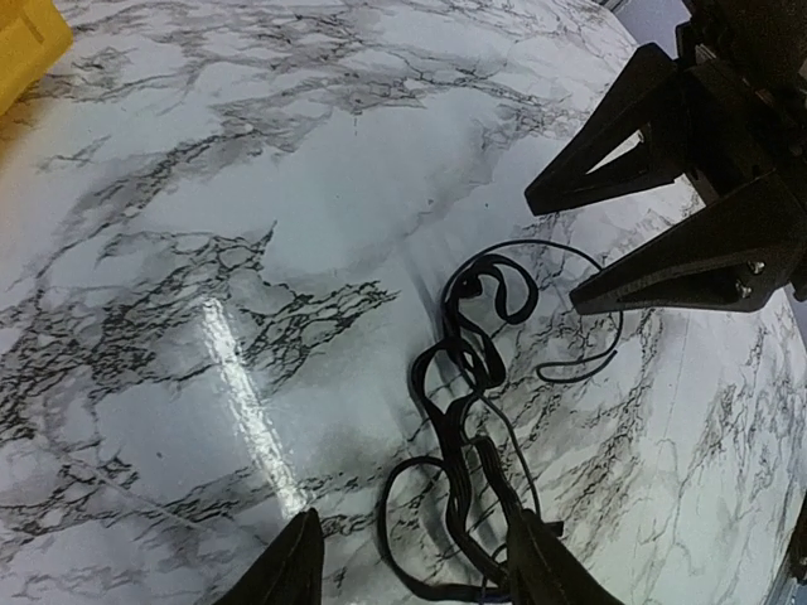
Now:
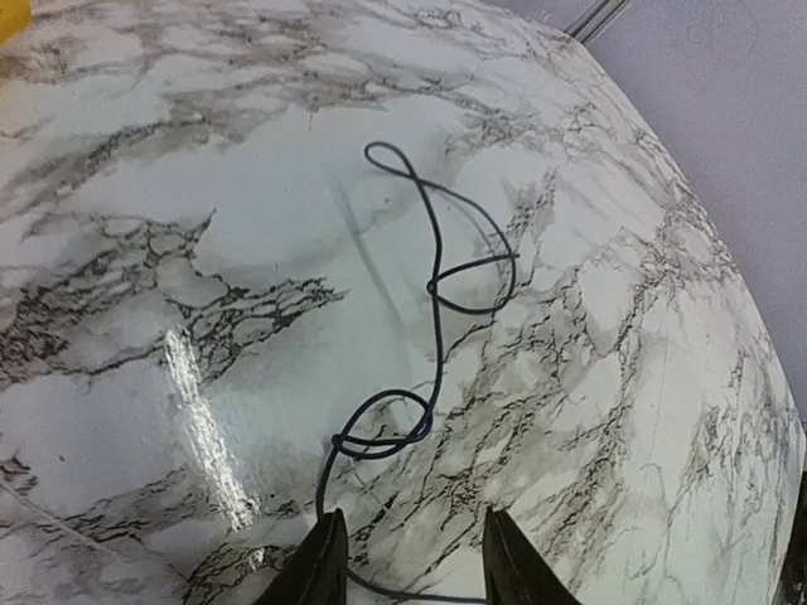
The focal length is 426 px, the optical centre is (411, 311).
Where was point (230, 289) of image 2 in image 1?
[296, 296]
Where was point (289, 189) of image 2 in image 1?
[341, 197]
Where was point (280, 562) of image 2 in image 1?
[348, 528]
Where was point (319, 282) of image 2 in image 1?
[374, 285]
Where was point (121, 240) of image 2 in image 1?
[192, 256]
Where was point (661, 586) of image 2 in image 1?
[669, 552]
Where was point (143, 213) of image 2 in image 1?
[209, 229]
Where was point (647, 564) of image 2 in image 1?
[657, 531]
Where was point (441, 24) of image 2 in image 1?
[473, 6]
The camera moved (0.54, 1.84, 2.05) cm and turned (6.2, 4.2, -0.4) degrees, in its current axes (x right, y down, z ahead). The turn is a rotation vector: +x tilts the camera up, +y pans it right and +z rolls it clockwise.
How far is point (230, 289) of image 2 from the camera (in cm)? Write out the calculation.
Match in image 1: (296, 296)
Lens distortion: too large to triangulate
Depth by eye ≈ 13.5 cm
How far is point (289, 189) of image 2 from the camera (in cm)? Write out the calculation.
Match in image 1: (341, 197)
Lens distortion: small
Corrected for the turn = (341, 197) rotated by (-6.2, -4.2, 0.4) degrees = (311, 243)
Parallax in y = 243 - 189 = 54 px
Pixels from centre = 243 - 311 = -68 px
Depth = (focal length × move down - pixels from centre × move ahead) / parallax = (426 × 1.84 - (-68) × 2.05) / 54 = (783.84 - (-139.4)) / 54 = 923.24 / 54 = 17.1 cm
